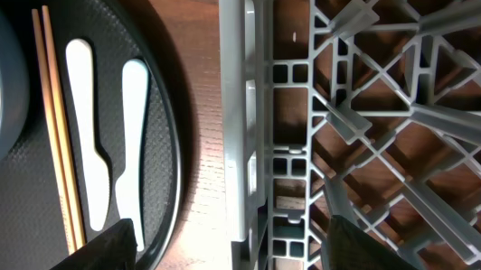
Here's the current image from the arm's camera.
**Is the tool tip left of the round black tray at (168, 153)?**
No

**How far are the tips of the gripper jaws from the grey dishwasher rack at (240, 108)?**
Roughly 0.055 m

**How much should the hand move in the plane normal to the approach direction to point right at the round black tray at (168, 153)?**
Left: 0.051 m; down: 0.045 m

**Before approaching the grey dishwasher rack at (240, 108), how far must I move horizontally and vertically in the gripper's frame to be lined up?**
Right: 0.005 m; up: 0.029 m

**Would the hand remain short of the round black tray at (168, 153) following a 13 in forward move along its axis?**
No

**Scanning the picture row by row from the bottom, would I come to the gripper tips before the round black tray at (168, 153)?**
Yes

